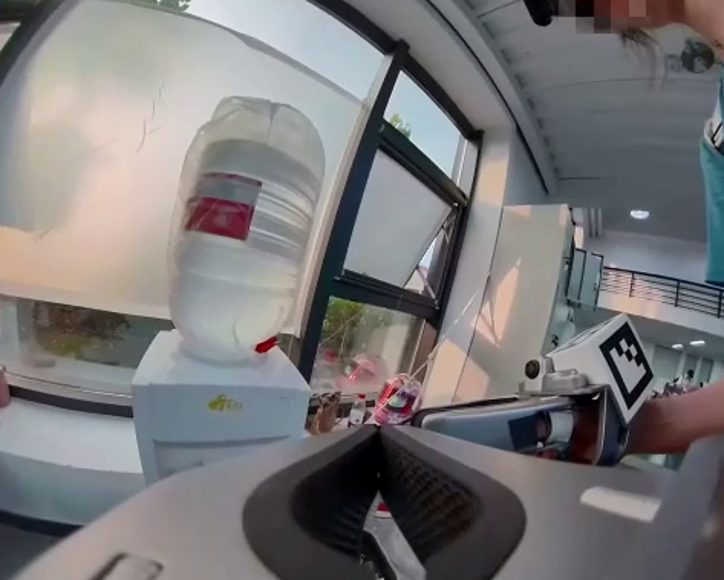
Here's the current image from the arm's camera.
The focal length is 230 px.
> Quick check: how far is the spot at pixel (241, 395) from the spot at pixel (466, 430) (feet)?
1.1 feet
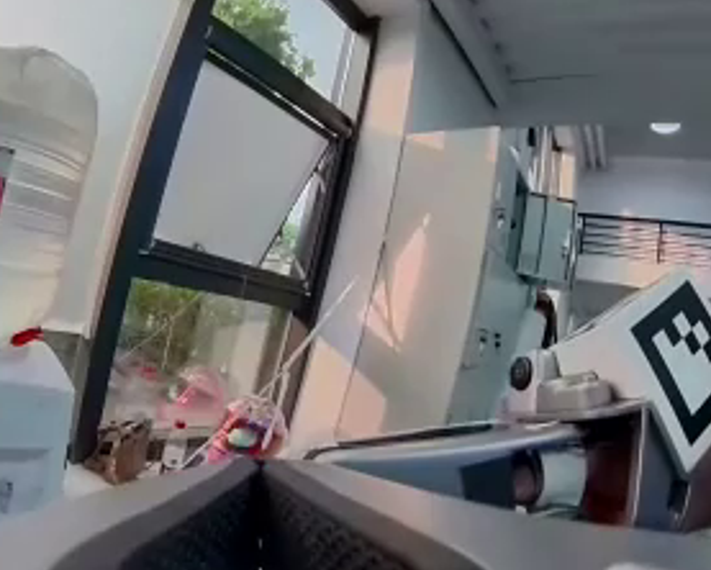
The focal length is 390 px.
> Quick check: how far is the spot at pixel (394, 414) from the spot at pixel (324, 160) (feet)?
3.8 feet
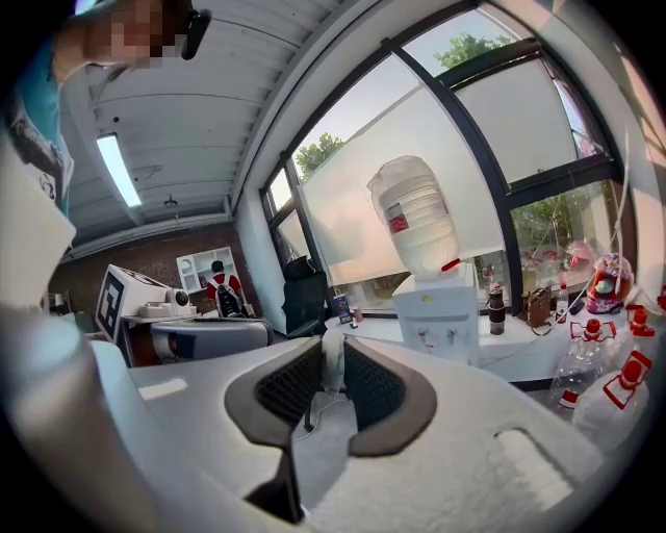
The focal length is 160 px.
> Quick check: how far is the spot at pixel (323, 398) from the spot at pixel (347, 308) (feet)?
2.7 feet
